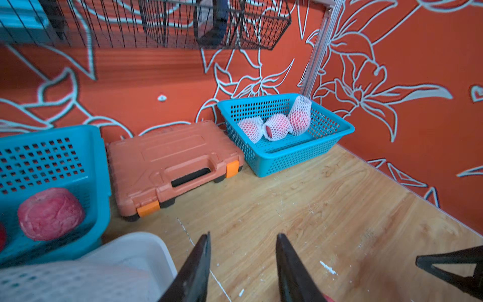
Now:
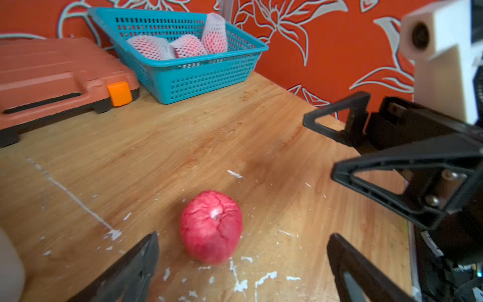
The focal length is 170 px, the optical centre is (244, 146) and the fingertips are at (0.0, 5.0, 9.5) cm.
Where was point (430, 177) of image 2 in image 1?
out of view
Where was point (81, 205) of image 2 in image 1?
[210, 271]
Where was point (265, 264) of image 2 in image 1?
out of view
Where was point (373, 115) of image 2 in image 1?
out of view
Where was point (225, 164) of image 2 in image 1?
[316, 252]
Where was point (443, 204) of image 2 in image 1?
out of view
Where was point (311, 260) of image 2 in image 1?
out of view
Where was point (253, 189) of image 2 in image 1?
[348, 292]
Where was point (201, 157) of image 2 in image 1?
[294, 240]
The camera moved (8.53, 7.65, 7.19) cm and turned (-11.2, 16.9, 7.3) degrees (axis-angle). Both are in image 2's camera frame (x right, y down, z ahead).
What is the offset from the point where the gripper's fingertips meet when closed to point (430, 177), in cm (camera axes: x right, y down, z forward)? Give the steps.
Match in image 1: out of view, so can't triangulate
Depth ≈ 12.2 cm
Right of the camera ≈ 13.5 cm
Down from the camera ≈ 2.2 cm
From the fingertips = (right, down, depth) − fingertips = (13.5, 2.2, 12.2) − (0.0, 5.0, 9.5) = (13.5, -2.8, 2.7) cm
Between the fingers? no
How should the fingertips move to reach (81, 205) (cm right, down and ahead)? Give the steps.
Match in image 1: (210, 271)
Lens distortion: small
Corrected for the turn = (210, 271) rotated by (11.2, -16.9, -7.3) degrees = (175, 240)
Parallax in x = 175 − 81 = 94 px
Pixels from centre = 175 − 244 = -69 px
Depth = (focal length × move right − pixels from centre × move ahead) / parallax = (170 × 8.53 − (-69) × 7.19) / 94 = (1450.1 − (-496.11)) / 94 = 1946.21 / 94 = 20.7 cm
Right of the camera ≈ -20.0 cm
Down from the camera ≈ 6.8 cm
From the fingertips = (right, down, depth) − fingertips = (-20.0, 6.8, 20.7) − (0.0, 5.0, 9.5) = (-20.0, 1.8, 11.2) cm
Between the fingers? no
